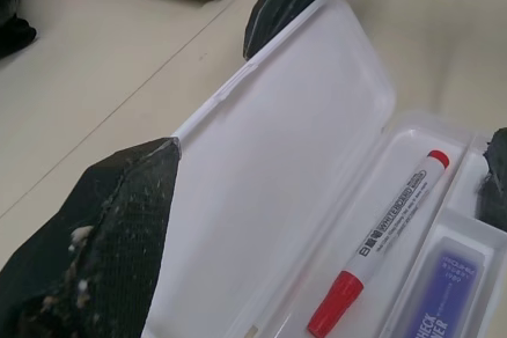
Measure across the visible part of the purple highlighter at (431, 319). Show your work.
Physical span: about 2.7 cm
Opposite edges: (404, 308), (462, 332)
Apparent span = sqrt((462 - 404)^2 + (332 - 308)^2) = 63 px
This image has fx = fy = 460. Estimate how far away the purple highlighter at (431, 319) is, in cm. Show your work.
Depth = focal length * physical span / apparent span = 460 * 2.7 / 63 = 19.7 cm
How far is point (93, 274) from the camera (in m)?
0.061
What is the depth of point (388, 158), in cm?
27.4
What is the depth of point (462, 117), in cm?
30.1
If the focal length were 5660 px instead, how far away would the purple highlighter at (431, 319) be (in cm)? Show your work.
Depth = focal length * physical span / apparent span = 5660 * 2.7 / 63 = 242.6 cm
